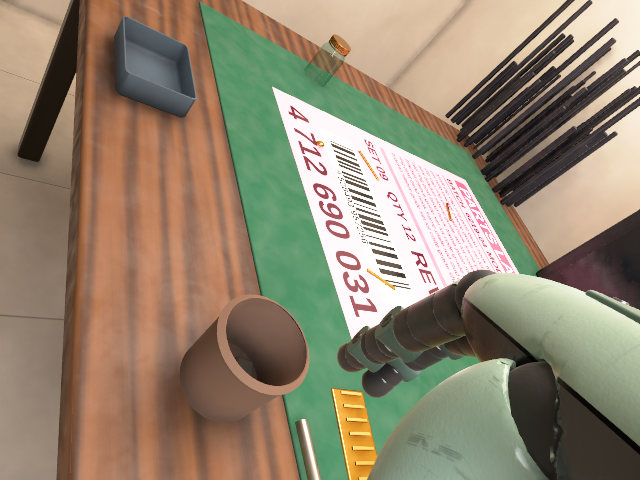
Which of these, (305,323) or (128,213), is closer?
(128,213)

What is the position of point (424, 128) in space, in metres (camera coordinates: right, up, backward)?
(0.357, 0.380, -1.579)

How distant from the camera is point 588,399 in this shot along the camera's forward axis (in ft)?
0.201

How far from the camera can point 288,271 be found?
0.704 m

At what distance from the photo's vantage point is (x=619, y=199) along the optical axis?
156.4 centimetres

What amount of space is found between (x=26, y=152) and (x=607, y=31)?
1.930 metres

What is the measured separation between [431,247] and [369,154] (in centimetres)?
28.0

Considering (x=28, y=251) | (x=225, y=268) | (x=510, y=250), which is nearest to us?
(x=225, y=268)

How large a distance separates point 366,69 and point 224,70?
1.612 meters

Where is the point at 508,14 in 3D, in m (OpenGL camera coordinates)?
(0.828, 0.991, -2.034)

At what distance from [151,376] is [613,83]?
1.555 meters

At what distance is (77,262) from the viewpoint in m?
0.508

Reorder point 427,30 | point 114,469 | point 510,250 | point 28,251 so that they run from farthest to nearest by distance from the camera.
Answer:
point 427,30 → point 510,250 → point 28,251 → point 114,469

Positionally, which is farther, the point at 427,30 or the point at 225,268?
the point at 427,30

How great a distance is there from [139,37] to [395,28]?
1.739 metres

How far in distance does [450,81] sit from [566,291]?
7.638 feet

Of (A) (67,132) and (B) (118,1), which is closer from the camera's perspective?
(B) (118,1)

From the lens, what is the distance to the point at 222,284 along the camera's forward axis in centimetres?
61.5

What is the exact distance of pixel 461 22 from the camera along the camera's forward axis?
222.6cm

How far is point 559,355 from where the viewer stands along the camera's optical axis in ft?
0.232

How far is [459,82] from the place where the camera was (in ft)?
7.111

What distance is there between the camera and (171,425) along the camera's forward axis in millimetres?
465

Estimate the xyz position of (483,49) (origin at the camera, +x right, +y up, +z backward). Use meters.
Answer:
(0.742, 0.864, -2.100)
